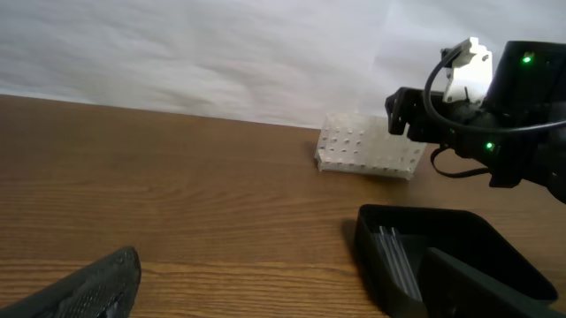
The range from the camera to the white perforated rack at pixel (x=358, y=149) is 19 inches.
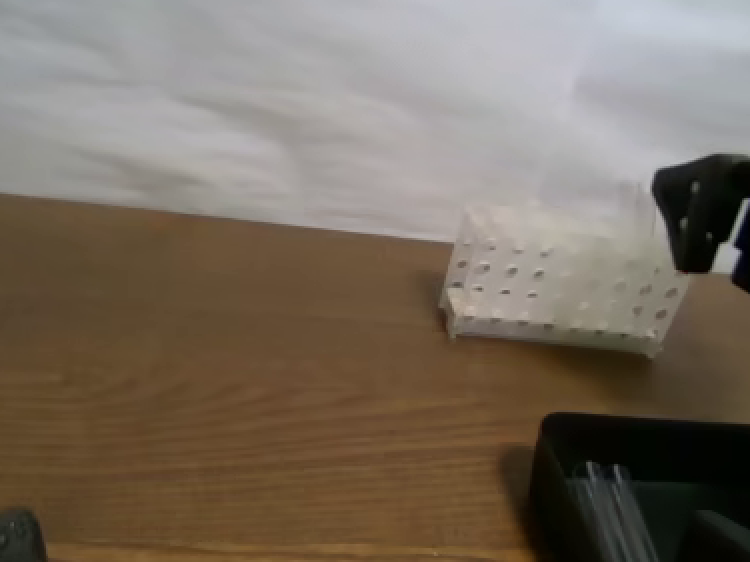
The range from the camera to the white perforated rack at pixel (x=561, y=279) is 19 inches.
